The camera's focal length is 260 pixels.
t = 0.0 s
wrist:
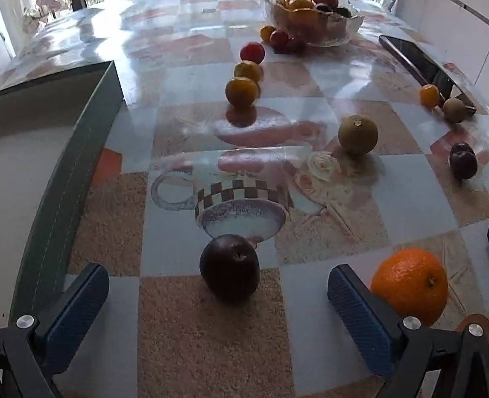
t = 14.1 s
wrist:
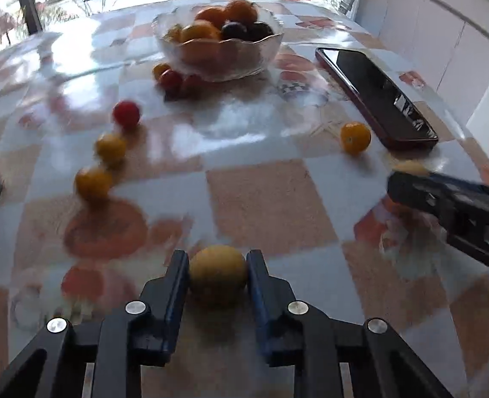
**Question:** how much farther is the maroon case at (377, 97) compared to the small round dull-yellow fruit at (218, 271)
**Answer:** 4.5 inches

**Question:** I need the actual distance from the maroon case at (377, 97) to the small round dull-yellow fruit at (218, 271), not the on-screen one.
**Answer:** 8.9 inches

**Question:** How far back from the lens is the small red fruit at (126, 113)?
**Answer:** 6.8 inches

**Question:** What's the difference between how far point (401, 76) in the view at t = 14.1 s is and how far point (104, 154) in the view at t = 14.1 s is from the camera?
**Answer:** 4.9 inches

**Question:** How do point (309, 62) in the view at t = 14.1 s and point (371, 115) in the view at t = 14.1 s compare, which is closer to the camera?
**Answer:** point (371, 115) in the view at t = 14.1 s

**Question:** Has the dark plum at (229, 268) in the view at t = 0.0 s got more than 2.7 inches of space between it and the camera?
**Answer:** yes

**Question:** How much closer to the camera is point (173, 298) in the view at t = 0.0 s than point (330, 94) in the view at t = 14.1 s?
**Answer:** 4.7 inches

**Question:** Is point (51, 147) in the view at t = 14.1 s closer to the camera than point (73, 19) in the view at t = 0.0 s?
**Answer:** yes

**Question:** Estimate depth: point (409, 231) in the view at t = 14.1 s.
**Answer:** 6.0 inches

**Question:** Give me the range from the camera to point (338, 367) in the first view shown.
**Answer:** 3.7 inches

